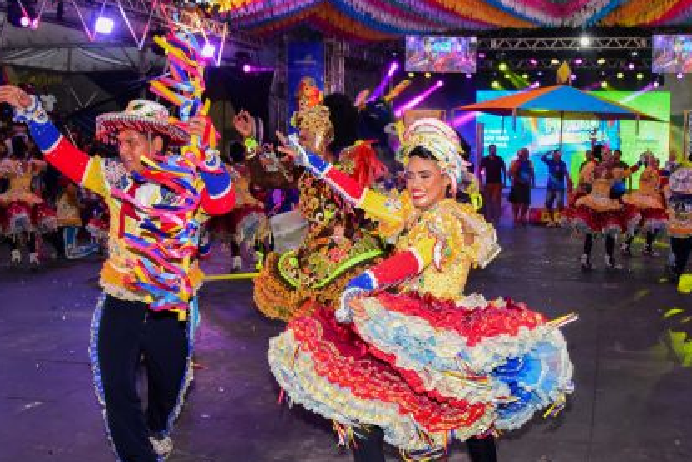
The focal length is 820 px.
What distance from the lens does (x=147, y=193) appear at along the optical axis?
12.7 ft

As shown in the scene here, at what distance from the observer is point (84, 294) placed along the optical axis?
30.8 ft

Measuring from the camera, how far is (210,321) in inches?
314

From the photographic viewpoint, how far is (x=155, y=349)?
4042 mm

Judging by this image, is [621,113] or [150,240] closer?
[150,240]

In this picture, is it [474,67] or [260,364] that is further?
[474,67]

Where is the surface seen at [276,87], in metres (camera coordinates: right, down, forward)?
(-1.73, -3.66, 20.88)

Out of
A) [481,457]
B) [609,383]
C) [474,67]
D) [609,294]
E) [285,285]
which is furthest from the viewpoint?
[474,67]

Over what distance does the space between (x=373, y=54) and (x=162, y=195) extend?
20.0 metres

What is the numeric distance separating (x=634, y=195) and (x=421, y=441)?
9.20 meters

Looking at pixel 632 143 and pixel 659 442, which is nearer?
pixel 659 442

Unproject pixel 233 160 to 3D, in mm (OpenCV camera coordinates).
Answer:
(-1770, -1133, 13200)

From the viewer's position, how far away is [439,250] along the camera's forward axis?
10.9ft

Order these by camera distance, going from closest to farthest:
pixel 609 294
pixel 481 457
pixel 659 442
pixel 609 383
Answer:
pixel 481 457 → pixel 659 442 → pixel 609 383 → pixel 609 294

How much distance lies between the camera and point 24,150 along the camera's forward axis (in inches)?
616

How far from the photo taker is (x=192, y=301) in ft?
13.9

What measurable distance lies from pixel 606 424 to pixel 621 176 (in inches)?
269

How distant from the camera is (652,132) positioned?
72.7 ft

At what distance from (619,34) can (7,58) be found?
50.5 feet

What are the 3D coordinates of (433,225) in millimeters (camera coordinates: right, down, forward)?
(359, -25, 3323)

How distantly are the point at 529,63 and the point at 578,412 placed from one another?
1829cm

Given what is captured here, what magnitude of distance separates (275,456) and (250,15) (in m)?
14.2

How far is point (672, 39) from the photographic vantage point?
733 inches
